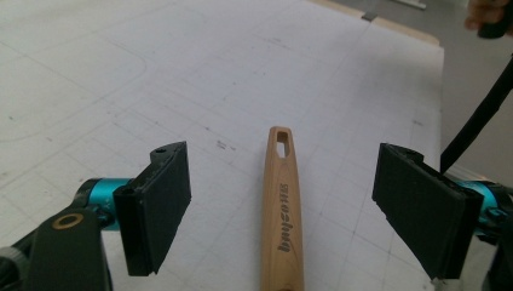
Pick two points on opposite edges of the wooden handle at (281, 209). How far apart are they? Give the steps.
True size ≈ 2.1 cm
Edge pixels: (263, 209), (300, 209)
Apparent size = 300 − 263 = 37 px
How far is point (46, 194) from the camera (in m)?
0.16
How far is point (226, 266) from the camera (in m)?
0.14
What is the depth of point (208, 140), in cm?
20.5
